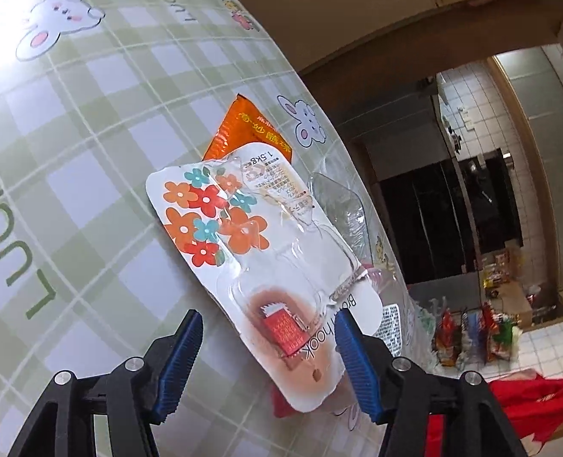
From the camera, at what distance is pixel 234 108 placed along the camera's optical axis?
0.215 meters

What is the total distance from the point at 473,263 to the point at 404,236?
65.1 centimetres

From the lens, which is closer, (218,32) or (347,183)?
(218,32)

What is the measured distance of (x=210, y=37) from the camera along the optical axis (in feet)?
0.732

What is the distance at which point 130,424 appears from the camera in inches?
1.67

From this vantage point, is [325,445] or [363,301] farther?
[325,445]

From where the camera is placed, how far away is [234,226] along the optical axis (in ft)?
0.490

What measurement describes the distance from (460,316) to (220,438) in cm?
191.7

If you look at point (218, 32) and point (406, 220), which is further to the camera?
point (406, 220)

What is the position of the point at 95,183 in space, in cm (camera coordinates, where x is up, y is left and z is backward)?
(2.6, 9.9, -11.3)

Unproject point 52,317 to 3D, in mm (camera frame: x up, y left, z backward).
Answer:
(-39, 103, -80)

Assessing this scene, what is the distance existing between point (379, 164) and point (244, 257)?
2162mm

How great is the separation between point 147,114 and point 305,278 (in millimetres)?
148

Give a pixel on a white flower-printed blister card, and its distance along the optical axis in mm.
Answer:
(252, 268), 138 mm

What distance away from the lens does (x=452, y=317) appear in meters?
1.525

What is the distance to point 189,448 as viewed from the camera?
4.22 inches

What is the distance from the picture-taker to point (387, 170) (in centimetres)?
202.2

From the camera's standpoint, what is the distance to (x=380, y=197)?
6.871 feet

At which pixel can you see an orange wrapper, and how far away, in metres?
(247,127), 0.214 metres
